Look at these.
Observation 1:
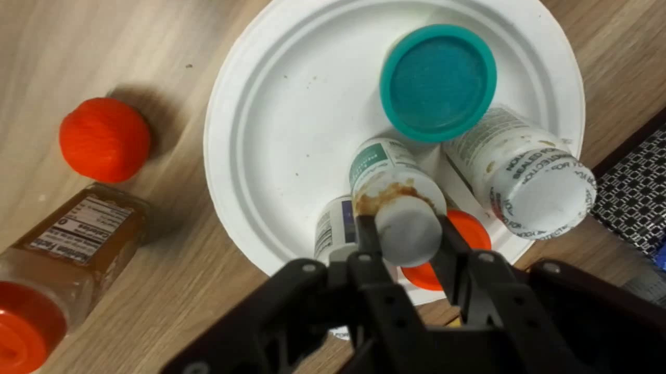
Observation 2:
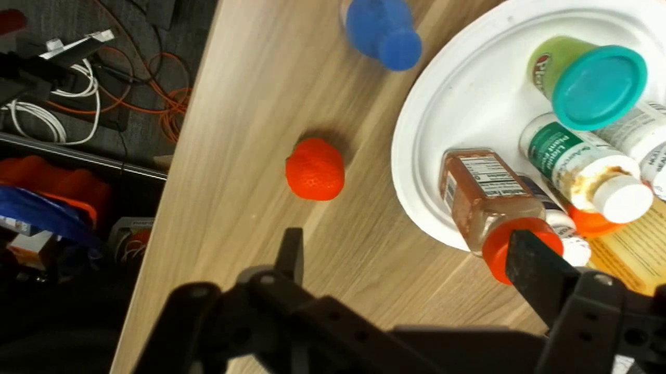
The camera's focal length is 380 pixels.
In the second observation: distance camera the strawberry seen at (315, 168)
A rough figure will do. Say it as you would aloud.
Twenty-six centimetres.
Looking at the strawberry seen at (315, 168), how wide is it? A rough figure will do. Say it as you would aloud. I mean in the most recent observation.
Four centimetres.
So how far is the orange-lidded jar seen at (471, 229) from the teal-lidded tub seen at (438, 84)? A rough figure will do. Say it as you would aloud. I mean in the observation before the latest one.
Eight centimetres.
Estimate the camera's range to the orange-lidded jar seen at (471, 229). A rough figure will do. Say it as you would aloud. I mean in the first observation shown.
Twenty centimetres.
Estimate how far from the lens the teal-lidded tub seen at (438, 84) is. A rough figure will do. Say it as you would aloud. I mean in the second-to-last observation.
Seventeen centimetres.
